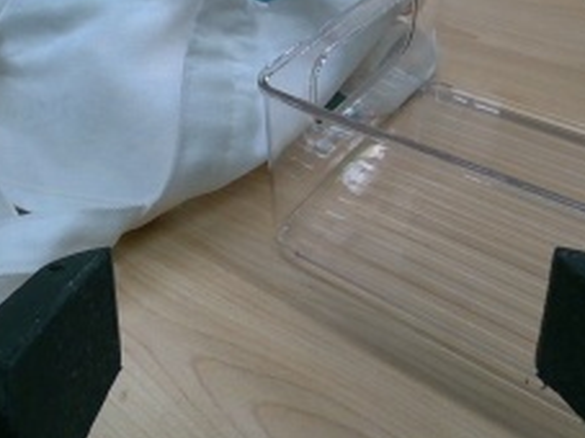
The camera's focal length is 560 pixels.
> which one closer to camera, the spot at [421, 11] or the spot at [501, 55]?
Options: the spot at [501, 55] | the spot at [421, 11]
the spot at [421, 11]
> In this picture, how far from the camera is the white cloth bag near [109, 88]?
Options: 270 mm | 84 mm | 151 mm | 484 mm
270 mm
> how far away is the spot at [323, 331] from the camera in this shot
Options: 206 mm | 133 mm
206 mm
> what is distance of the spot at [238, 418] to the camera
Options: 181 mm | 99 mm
181 mm
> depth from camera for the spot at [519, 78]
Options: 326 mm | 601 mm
326 mm
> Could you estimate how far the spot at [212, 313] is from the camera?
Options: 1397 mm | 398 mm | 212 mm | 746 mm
212 mm
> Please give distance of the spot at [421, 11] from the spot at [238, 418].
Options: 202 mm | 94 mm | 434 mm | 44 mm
202 mm
